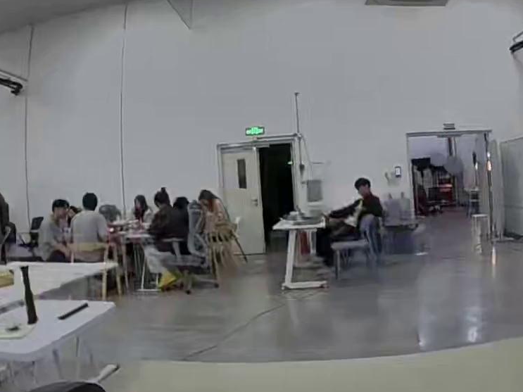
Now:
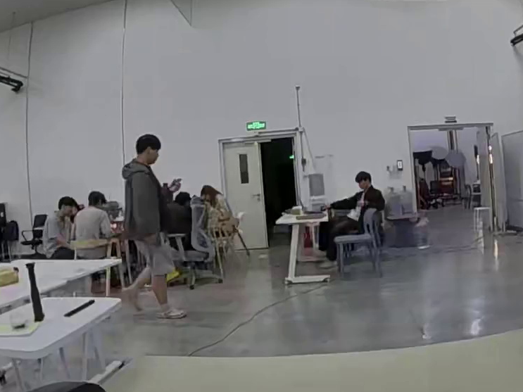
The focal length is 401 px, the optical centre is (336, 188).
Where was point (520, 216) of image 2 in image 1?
[518, 223]
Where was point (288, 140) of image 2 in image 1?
[286, 145]
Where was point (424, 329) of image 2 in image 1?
[421, 335]
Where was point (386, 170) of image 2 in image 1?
[385, 177]
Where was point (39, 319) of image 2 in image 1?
[32, 322]
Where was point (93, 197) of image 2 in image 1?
[88, 199]
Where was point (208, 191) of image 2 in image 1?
[205, 195]
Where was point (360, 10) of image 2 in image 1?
[358, 17]
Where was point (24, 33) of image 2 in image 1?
[24, 35]
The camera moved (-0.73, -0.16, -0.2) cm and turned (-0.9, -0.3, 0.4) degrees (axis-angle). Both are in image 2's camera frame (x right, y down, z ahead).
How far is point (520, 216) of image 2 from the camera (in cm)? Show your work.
Match in image 1: (518, 223)
Lens distortion: too large to triangulate
Estimated depth ~ 682.5 cm
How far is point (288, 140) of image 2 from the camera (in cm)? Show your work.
Match in image 1: (286, 145)
Lens distortion: small
With the camera's turn undone = (286, 145) rotated by (0.9, 0.3, -0.4) degrees = (288, 139)
Shift in y = 139 - 140 = -1 px, too small to triangulate
Estimated depth ~ 746.2 cm
